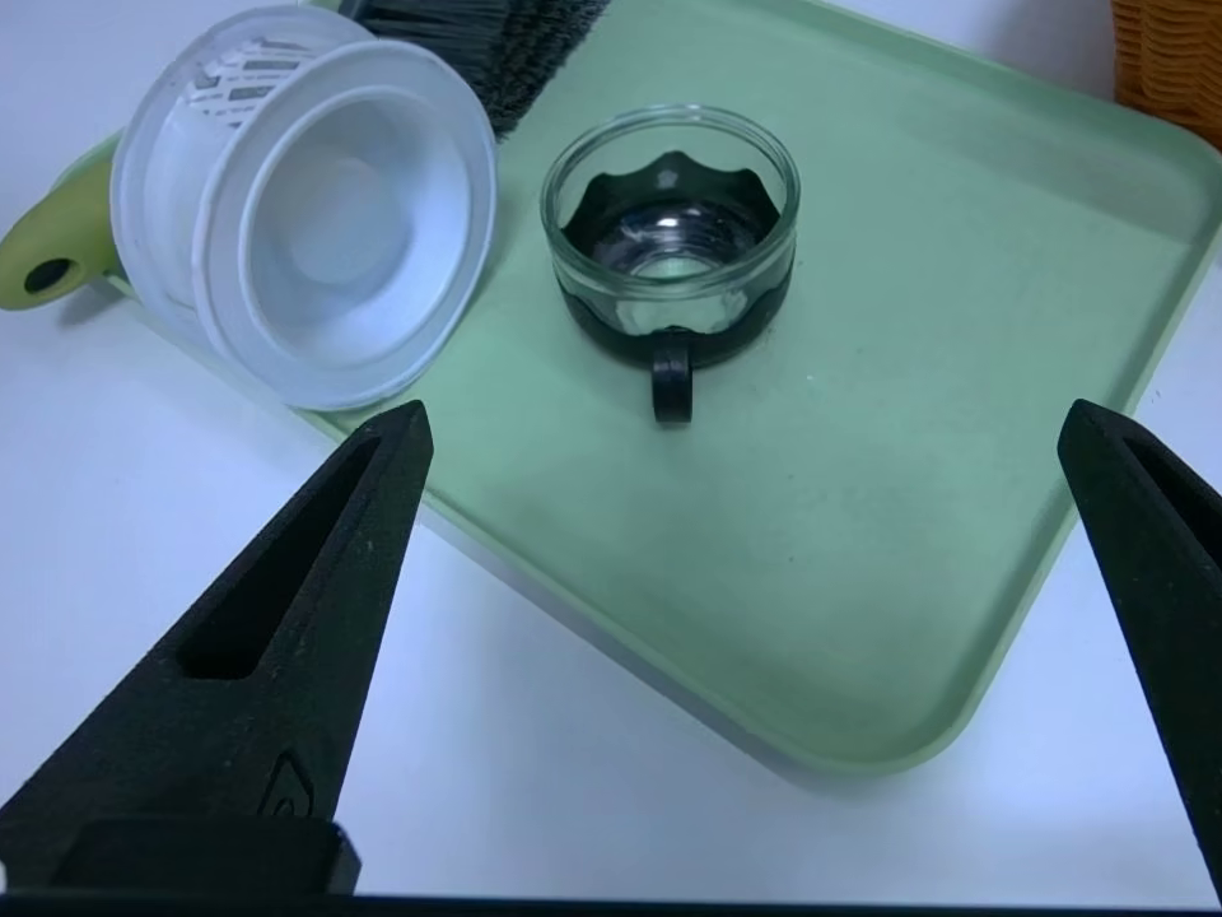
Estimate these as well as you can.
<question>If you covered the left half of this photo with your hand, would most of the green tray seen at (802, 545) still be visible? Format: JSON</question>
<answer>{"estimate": "yes"}</answer>
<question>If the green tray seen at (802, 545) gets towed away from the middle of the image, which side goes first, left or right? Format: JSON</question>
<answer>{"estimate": "right"}</answer>
